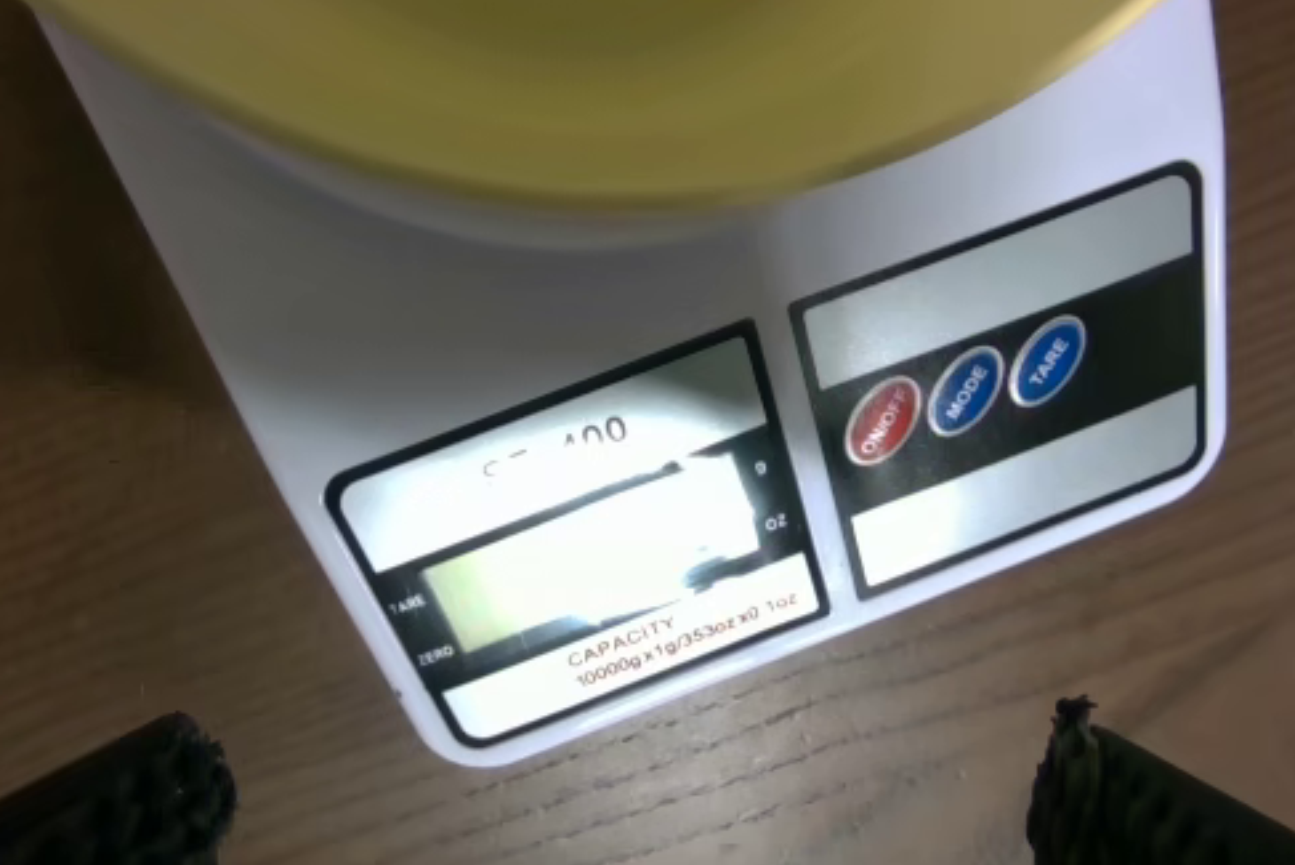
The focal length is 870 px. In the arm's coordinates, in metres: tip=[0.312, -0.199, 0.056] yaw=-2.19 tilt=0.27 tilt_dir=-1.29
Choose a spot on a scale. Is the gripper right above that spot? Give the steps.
Scale: pixel (644, 456)
Where the gripper would land: (580, 608)
Gap right in the picture ≈ 0.009 m
Gap up in the picture ≈ 0.026 m
Picture right, in the arm's axes = (cos(yaw), sin(yaw)) = (cos(-2.19), sin(-2.19)) = (-0.580, -0.814)
Picture up, in the arm's axes = (-sin(yaw), cos(yaw)) = (0.814, -0.580)
Move = gap right · picture right + gap up · picture up = 0.009 · (-0.580, -0.814) + 0.026 · (0.814, -0.580) = (0.016, -0.022) m
Goal = tip + move = (0.312, -0.199) + (0.016, -0.022) = (0.328, -0.221) m
Length of the move = √(0.016² + (-0.022)²) = 0.027 m
Lined up (within 0.02 m)? 0.027 ≥ 0.02, so no
